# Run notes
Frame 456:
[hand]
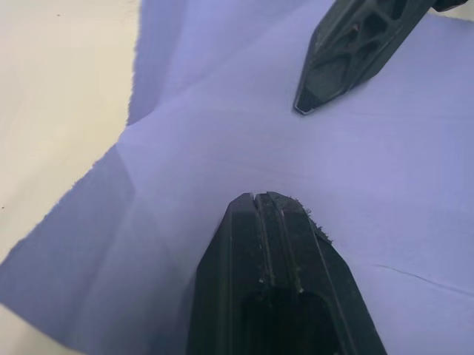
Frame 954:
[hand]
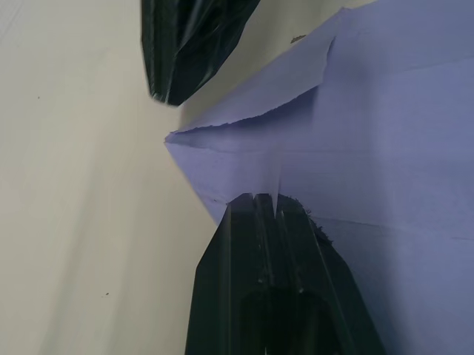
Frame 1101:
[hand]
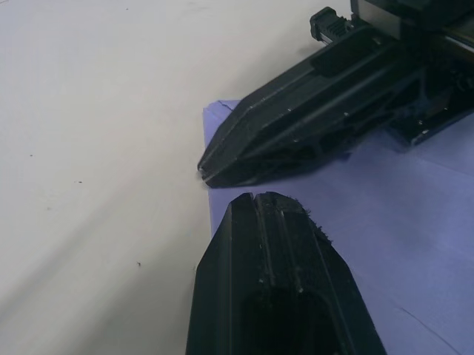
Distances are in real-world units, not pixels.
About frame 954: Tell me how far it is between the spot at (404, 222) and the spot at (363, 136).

distance from the spot at (404, 222) to the spot at (363, 136) is roughly 0.030 meters

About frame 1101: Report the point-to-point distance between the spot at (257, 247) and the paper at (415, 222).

The estimated distance from the paper at (415, 222) to the spot at (257, 247) is 0.061 meters.

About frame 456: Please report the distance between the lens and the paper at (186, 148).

The estimated depth of the paper at (186, 148) from the camera is 0.110 meters.

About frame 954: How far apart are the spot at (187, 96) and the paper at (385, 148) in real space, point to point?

A string stretched from the spot at (187, 96) to the paper at (385, 148) would measure 0.066 meters.

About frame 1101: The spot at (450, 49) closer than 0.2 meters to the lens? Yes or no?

Yes.

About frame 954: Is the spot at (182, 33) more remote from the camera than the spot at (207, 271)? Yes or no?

Yes.

